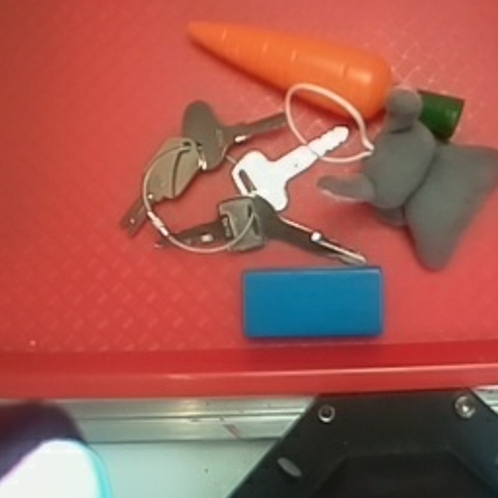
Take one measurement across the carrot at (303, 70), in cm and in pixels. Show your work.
True span ≈ 9.9 cm
Endpoints: (193, 40), (388, 94)
Apparent span = √((388 - 193)² + (94 - 40)²) = 202 px
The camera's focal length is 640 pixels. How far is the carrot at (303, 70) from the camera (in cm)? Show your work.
Distance from the camera = focal length · true span / apparent span = 640 · 9.9 / 202 = 31.4 cm
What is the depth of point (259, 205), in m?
0.308
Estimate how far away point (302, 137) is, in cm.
31.2
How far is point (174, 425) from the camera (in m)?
0.307
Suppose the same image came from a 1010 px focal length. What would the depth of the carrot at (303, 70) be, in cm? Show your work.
Distance from the camera = focal length · true span / apparent span = 1010 · 9.9 / 202 = 49.5 cm
